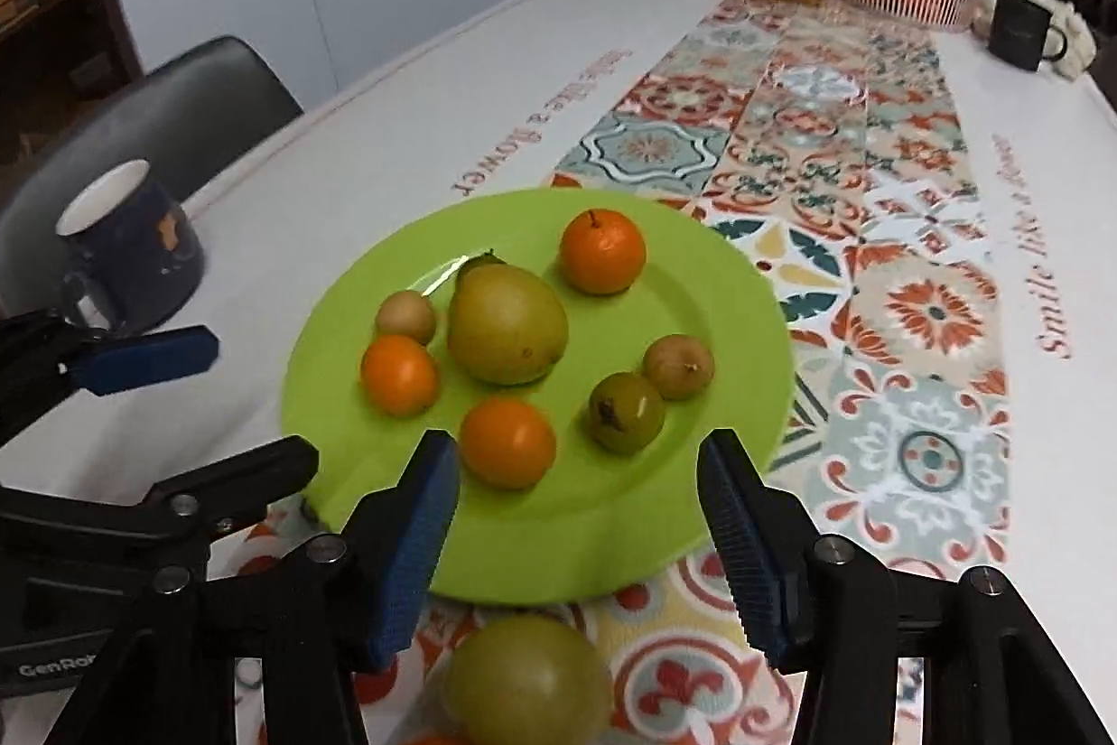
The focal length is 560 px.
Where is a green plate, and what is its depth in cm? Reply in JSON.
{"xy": [603, 520], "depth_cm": 18.0}
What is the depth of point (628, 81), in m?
0.47
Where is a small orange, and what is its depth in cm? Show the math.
Location: (603, 246)
Endpoints: (559, 251), (646, 251)
Size in pixels = 646 − 559 = 87 px
True size ≈ 4.0 cm
Depth = focal length × true size / size in pixels = 560 × 4.0 / 87 = 25.7 cm
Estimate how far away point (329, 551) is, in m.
0.07
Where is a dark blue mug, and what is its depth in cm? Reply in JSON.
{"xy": [136, 255], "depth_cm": 25.5}
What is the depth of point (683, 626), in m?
0.16
